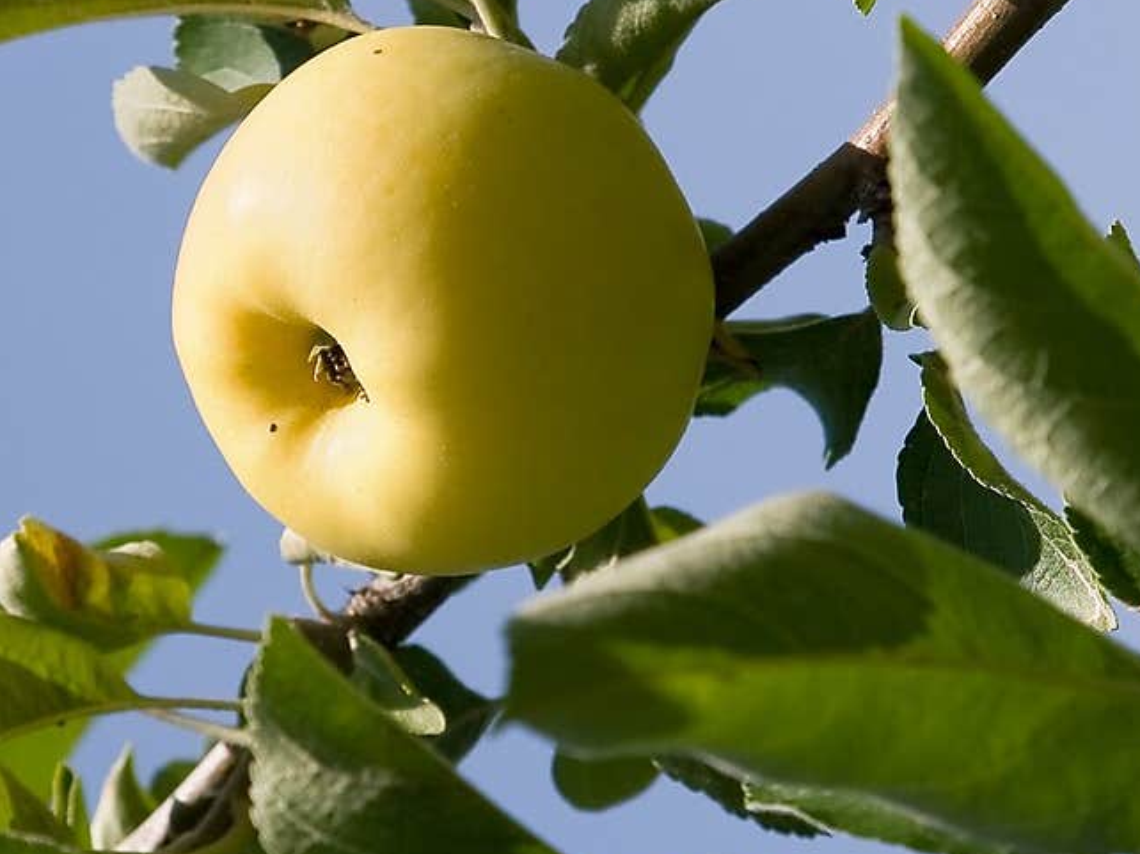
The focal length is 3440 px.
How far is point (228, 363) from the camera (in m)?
0.50
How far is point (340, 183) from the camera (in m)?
0.47
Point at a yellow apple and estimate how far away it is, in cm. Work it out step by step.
Pixel: (441, 302)
Edges: (361, 36), (519, 560)
Span in pixels = √((519 - 361)² + (560 - 36)²) = 547 px
Physical span ≈ 7.4 cm
Distance from the camera = focal length · physical span / span in pixels = 3440 · 7.4 / 547 = 46.5 cm
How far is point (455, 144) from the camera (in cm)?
46.1
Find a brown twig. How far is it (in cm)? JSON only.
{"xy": [975, 31], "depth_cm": 47.5}
